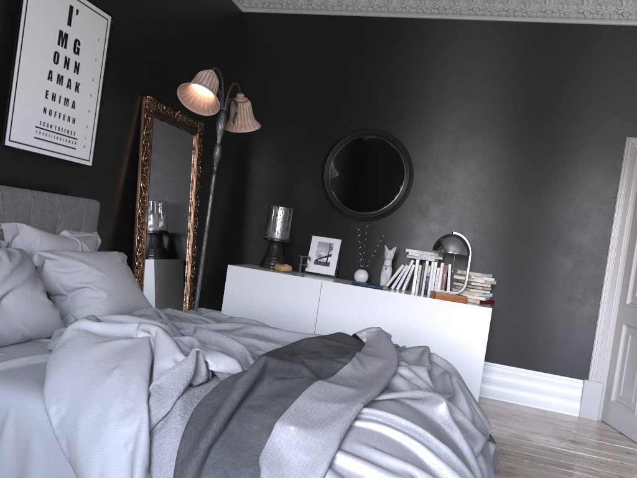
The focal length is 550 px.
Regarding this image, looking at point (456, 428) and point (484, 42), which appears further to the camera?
point (484, 42)

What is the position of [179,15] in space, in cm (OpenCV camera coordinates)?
(-120, -202, 476)

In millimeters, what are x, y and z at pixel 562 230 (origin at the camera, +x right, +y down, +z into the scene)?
(2230, -177, 5038)

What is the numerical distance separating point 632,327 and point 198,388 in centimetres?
410

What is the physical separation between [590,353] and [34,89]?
485 cm

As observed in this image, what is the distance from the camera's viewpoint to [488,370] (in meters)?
5.17

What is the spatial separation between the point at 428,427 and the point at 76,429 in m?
1.25

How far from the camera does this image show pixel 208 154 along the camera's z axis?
5.62 metres

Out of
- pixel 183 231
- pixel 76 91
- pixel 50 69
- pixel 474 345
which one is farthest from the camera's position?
pixel 183 231

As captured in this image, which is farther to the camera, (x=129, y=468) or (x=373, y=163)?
(x=373, y=163)

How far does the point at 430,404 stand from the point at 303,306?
9.08ft

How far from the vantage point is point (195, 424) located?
175 cm

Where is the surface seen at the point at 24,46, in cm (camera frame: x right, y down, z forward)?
(-170, -117, 319)

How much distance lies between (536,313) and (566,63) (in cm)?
231

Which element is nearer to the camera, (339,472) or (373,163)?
(339,472)

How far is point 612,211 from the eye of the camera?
16.2 ft

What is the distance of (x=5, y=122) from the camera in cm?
313

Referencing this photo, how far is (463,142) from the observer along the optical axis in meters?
5.28

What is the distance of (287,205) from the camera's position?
5730 mm

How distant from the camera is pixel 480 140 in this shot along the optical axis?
17.2 ft

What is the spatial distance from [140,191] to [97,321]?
7.48 feet

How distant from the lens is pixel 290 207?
18.8 feet

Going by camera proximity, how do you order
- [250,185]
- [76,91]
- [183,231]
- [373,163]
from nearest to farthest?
[76,91] < [183,231] < [373,163] < [250,185]
